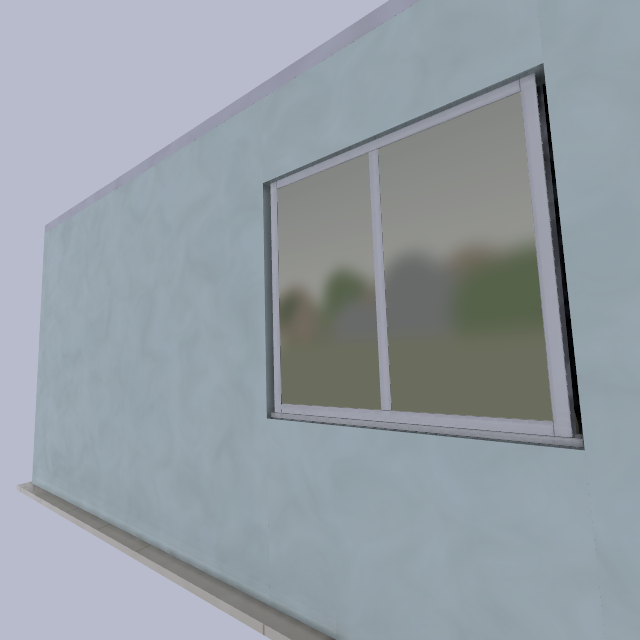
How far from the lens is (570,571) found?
113.4cm

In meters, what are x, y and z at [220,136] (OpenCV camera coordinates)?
(-0.658, -1.214, 2.343)

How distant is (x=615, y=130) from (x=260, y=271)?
1.61 metres

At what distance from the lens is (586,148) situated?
1183 millimetres

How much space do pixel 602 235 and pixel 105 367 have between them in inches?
135.59

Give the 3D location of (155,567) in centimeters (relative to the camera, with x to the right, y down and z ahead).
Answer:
(-105.0, 157.9, 226.1)

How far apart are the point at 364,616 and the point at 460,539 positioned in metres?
0.60

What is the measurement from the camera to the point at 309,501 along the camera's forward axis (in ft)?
5.70

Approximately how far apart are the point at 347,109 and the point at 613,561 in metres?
2.05

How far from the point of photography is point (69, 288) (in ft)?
11.96

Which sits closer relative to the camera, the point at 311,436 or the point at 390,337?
the point at 390,337

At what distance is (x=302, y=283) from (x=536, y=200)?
1.10 m

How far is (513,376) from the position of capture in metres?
1.29

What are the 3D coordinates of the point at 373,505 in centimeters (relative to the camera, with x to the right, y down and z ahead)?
(23.3, 80.7, 154.1)

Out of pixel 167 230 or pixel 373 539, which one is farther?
pixel 167 230

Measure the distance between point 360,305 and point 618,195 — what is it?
3.266ft

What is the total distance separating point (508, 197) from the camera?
134.3 cm

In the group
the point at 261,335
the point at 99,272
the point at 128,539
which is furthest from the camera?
the point at 99,272

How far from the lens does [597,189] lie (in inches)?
45.62

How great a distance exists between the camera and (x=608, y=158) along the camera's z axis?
1.15 meters

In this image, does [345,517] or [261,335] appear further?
[261,335]

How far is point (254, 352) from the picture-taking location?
2.03m

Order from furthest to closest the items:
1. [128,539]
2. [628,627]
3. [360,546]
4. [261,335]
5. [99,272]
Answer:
[99,272] > [128,539] > [261,335] > [360,546] > [628,627]
